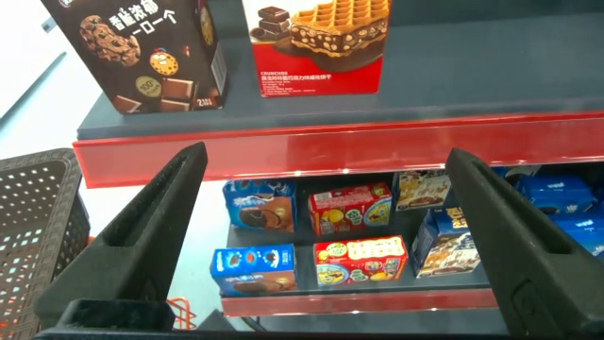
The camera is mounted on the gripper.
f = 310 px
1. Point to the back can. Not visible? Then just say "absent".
absent
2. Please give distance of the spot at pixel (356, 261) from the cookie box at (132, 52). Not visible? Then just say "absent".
It comes to 357 millimeters.
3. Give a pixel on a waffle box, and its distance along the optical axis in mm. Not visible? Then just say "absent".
(316, 47), 192 millimeters
